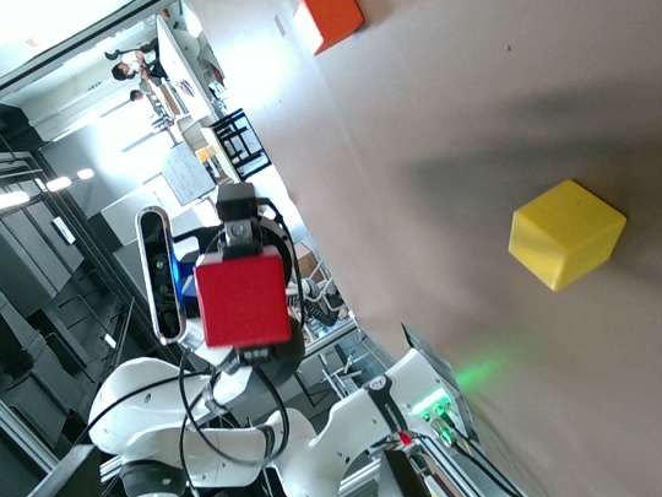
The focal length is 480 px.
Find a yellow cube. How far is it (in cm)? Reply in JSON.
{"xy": [566, 233], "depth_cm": 31.1}
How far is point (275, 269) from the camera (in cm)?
38.0
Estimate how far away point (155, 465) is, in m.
0.724
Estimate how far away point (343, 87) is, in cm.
61.8
